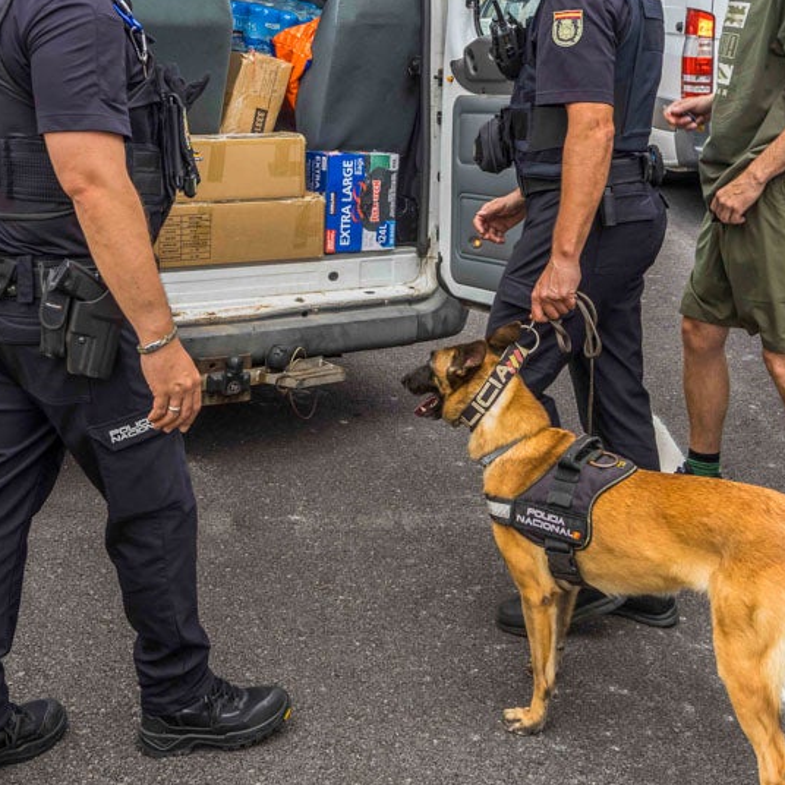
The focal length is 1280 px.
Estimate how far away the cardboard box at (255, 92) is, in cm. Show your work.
Opposite edges: (254, 51), (254, 133)
True size ≈ 30.5 cm
Apparent size = 133 − 51 = 82 px
Distance = focal length × true size / apparent size = 1280 × 30.5 / 82 = 476.1 cm
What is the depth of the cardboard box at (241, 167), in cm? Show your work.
Opposite edges: (198, 169), (305, 165)
True size ≈ 35.8 cm
Apparent size = √((305 − 198)² + (169 − 165)²) = 107 px
Distance = focal length × true size / apparent size = 1280 × 35.8 / 107 = 428.3 cm
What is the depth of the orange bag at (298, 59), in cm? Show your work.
Opposite edges: (313, 19), (293, 114)
True size ≈ 38.0 cm
Apparent size = √((313 − 293)² + (114 − 19)²) = 97 px
Distance = focal length × true size / apparent size = 1280 × 38.0 / 97 = 501.4 cm
